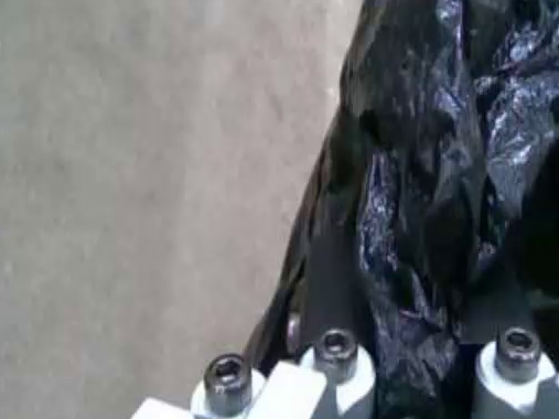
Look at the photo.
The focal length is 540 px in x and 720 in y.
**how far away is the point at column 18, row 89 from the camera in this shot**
roughly 0.517 m

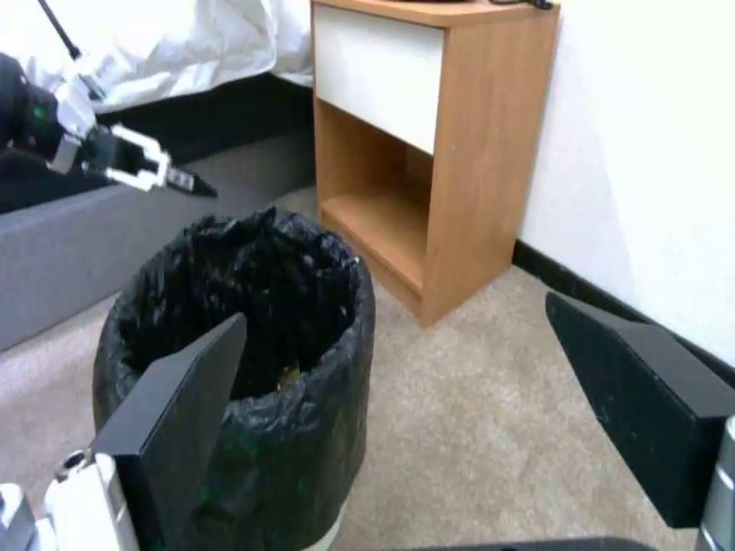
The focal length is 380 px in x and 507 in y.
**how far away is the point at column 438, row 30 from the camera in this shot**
roughly 0.554 m

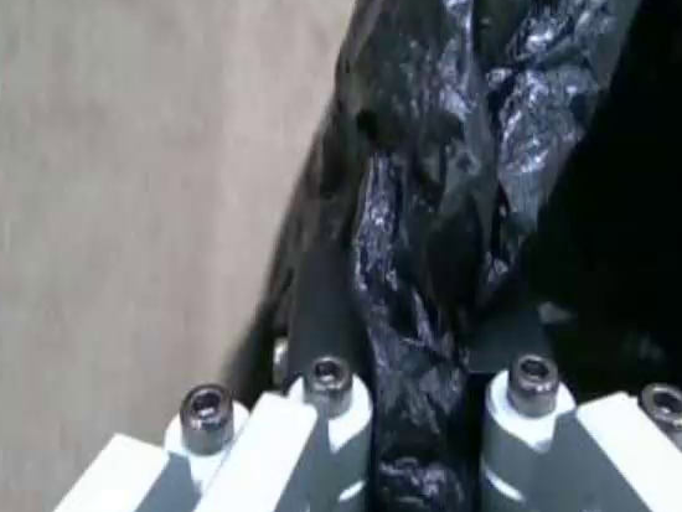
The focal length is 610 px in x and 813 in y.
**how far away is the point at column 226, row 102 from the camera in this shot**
roughly 0.529 m

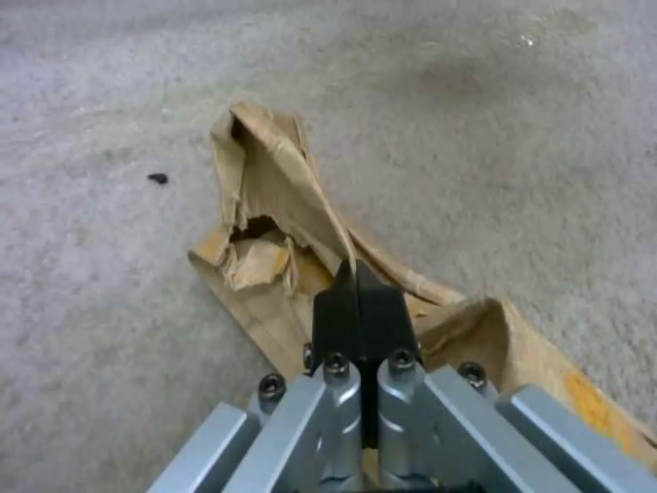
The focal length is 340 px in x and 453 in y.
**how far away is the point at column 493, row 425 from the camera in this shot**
roughly 0.065 m

